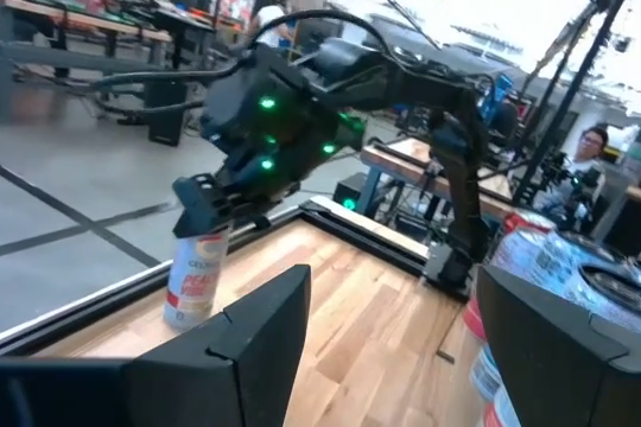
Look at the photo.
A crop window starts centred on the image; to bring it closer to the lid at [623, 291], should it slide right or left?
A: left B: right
B

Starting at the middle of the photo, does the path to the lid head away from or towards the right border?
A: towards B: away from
A

